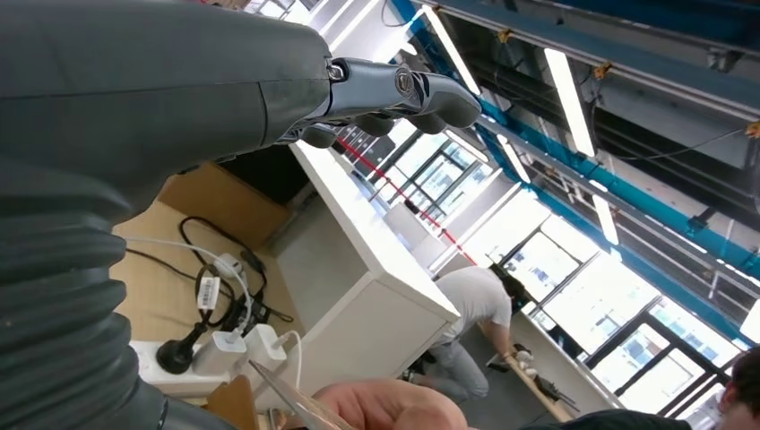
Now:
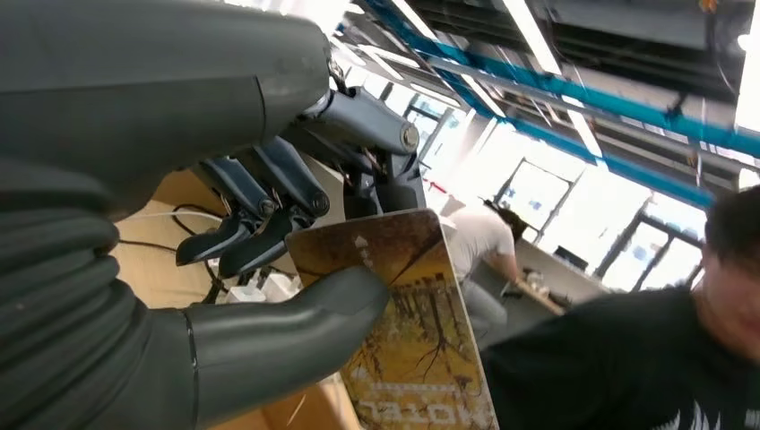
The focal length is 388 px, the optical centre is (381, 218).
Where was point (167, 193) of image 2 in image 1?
[180, 201]
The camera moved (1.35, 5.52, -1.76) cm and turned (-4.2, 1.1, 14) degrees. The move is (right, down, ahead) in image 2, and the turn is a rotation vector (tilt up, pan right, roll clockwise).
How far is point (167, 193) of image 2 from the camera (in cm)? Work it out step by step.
Same point in image 1: (180, 201)
Lens distortion: small
Without the rotation = (180, 201) rotated by (4.2, -1.1, -14) degrees = (169, 223)
Parallax in y = 223 - 193 = 30 px
Pixels from centre = 223 - 218 = 5 px
Depth = (focal length × move down - pixels from centre × move ahead) / parallax = (388 × 5.52 - 5 × (-1.76)) / 30 = (2141.76 - (-8.8)) / 30 = 2150.56 / 30 = 71.7 cm
